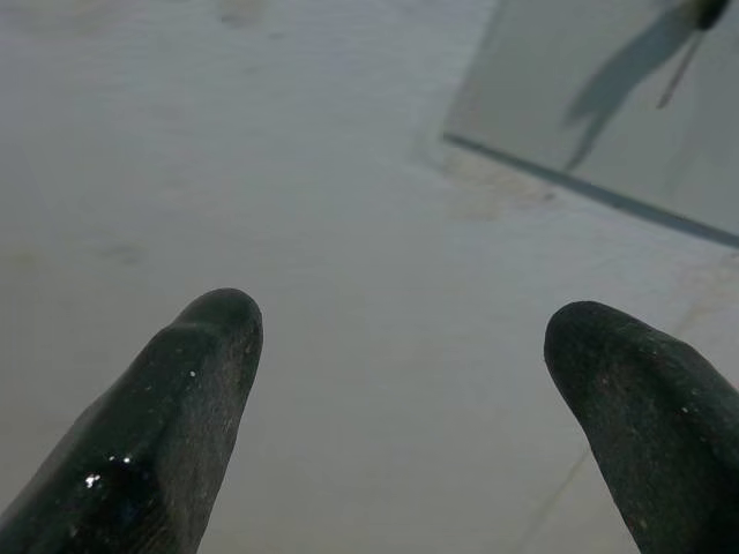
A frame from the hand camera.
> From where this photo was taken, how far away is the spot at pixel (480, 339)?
Approx. 381 millimeters.
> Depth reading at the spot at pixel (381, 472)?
Approx. 455 millimeters.
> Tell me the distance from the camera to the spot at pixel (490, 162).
Approx. 306 millimeters.
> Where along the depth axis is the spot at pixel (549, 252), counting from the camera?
Approx. 343 millimeters.
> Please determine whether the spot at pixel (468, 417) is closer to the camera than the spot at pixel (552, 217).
No.
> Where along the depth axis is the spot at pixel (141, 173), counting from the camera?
Approx. 297 millimeters.
